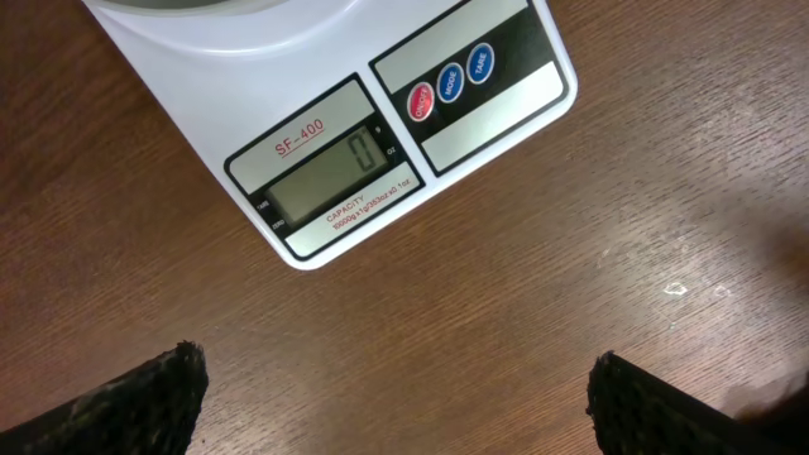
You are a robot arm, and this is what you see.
Query: State the gripper-frame displacement from the fingertips to the scale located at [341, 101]. Answer in millimetres. A rough figure will do.
Result: Left: 25 mm, up: 45 mm, forward: 103 mm
Query: Relative to my gripper, is the display located at [352, 162] on the left or the right?
Result: Left
Query: Distance the end effector must still advance to draw level with the display located at [352, 162] in millimetres? A rough figure will do.
Result: 100 mm
